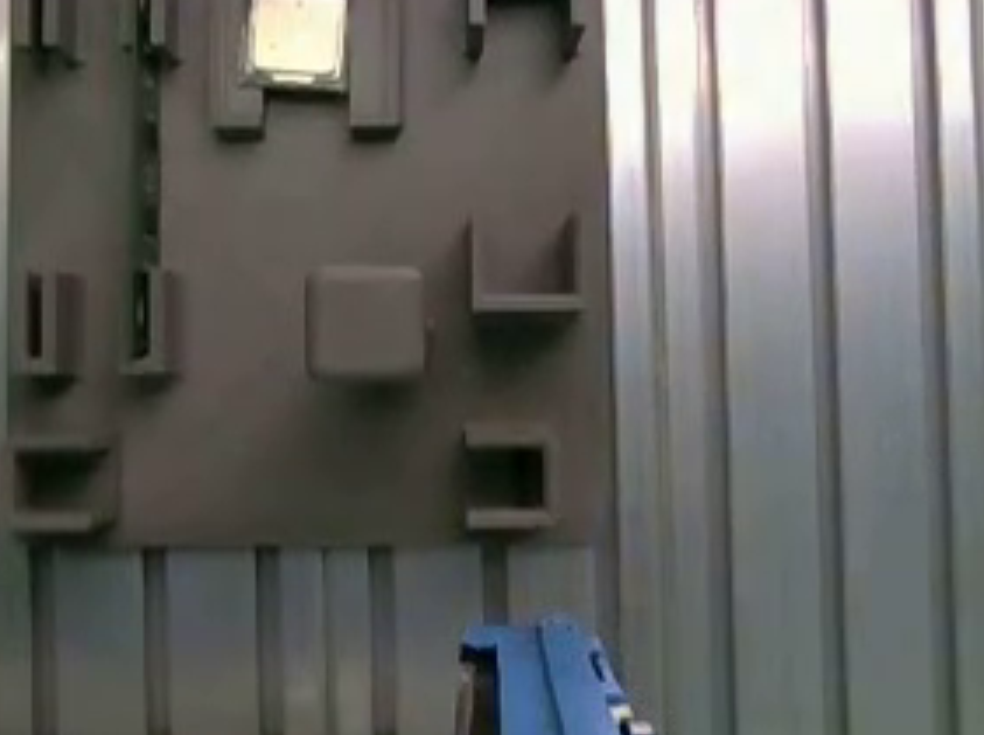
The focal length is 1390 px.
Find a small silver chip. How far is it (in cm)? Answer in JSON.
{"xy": [295, 22], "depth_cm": 47.0}
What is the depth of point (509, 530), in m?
0.48
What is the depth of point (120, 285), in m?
0.47
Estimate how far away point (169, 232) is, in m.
0.48
